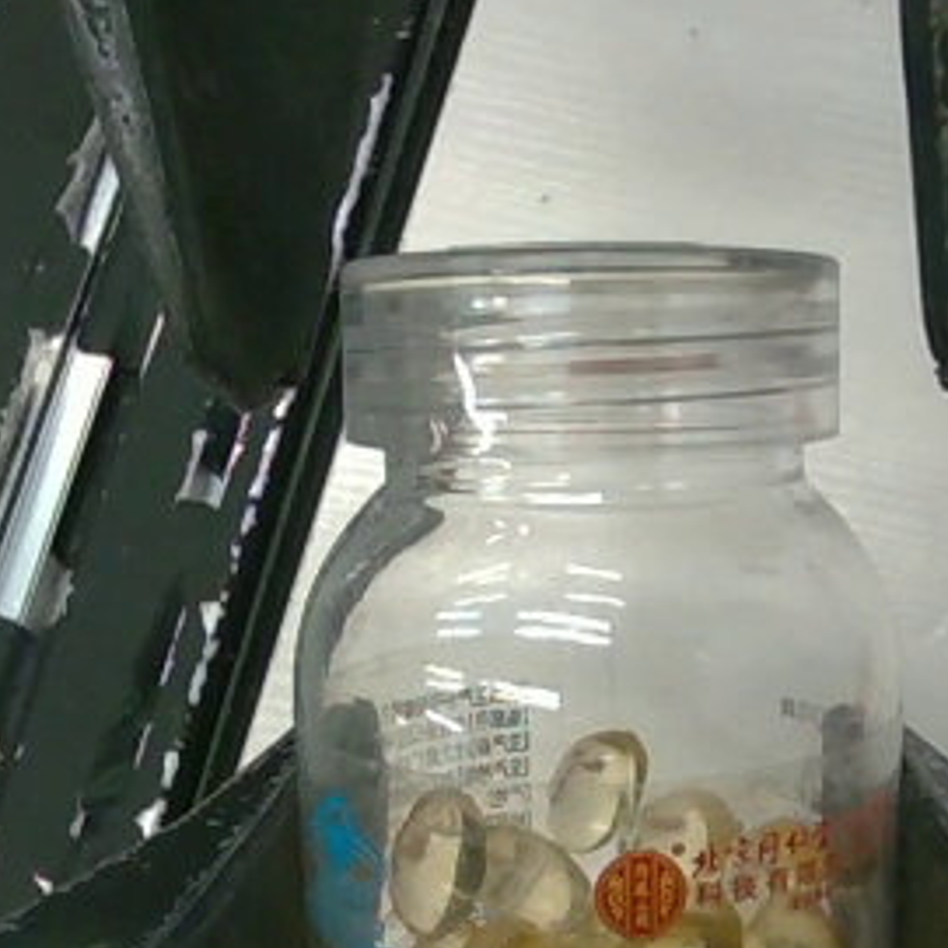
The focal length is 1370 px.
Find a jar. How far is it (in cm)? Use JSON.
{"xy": [599, 669], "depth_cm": 9.3}
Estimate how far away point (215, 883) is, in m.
0.095
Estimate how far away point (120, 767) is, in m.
0.319
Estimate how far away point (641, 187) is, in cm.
34.4
